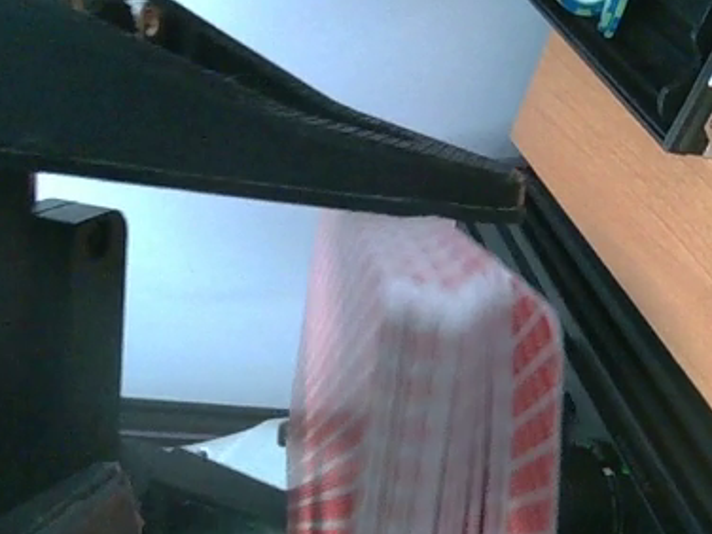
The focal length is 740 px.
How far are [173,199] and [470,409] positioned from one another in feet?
1.72

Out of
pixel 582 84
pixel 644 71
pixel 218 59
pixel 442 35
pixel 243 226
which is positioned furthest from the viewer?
pixel 243 226

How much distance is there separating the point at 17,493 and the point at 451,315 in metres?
0.09

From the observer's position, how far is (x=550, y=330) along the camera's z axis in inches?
2.46

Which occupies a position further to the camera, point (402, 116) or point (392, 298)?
point (402, 116)

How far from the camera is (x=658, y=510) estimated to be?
306 millimetres

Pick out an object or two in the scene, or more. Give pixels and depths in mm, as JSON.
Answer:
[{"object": "deck", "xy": [428, 430], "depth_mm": 65}]

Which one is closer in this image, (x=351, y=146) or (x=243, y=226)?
(x=351, y=146)

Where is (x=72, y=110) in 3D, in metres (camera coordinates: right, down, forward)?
(-0.031, -0.017, 0.085)

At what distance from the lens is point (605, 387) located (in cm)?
36.2

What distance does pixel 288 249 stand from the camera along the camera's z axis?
0.60 m

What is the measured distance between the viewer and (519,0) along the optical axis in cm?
50.5

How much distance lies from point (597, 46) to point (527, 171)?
15.0cm

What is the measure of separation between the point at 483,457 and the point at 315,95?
71 mm

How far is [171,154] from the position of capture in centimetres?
8.7

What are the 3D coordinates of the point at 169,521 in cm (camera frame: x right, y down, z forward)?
(-3.3, 4.5, 13.6)

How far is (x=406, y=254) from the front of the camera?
7.4 cm

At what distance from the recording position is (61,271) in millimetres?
131
